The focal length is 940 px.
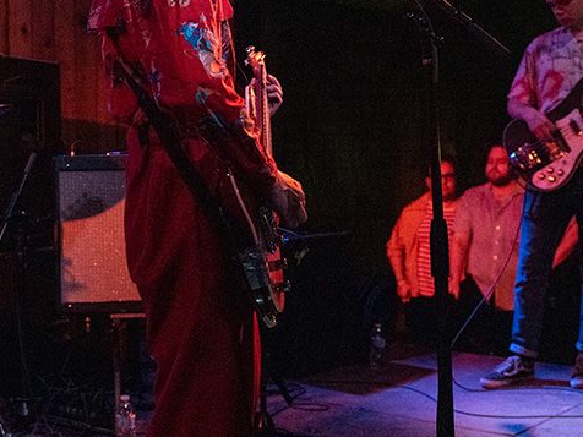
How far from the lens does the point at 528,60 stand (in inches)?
208

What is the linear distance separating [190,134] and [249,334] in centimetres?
51

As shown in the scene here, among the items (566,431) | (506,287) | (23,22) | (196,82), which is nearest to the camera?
(196,82)

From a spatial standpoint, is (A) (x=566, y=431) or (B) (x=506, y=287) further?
(B) (x=506, y=287)

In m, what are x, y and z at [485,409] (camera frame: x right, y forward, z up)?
(0.95, 4.86, -0.94)

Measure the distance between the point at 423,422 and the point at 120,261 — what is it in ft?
5.47

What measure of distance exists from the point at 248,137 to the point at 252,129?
26mm

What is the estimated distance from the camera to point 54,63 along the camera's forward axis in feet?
16.9

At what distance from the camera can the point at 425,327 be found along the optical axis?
6.73 metres

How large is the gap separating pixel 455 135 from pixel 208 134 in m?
5.87

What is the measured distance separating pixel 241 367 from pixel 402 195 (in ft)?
19.0

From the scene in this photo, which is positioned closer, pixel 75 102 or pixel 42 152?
pixel 42 152

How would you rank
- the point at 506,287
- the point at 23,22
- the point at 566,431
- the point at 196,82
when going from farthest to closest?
the point at 506,287
the point at 23,22
the point at 566,431
the point at 196,82

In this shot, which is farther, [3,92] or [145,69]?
[3,92]

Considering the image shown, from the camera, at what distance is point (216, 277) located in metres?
2.12

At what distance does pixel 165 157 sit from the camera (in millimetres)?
2113

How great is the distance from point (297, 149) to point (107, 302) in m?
3.14

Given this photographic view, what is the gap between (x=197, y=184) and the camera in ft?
6.78

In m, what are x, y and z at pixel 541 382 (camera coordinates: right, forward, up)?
(1.37, 5.46, -0.90)

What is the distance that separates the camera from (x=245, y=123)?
202 centimetres

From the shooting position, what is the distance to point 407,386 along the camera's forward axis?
545cm

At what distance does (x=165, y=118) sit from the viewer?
80.8 inches

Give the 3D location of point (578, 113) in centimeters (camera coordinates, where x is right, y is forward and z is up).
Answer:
(147, 503, 55)
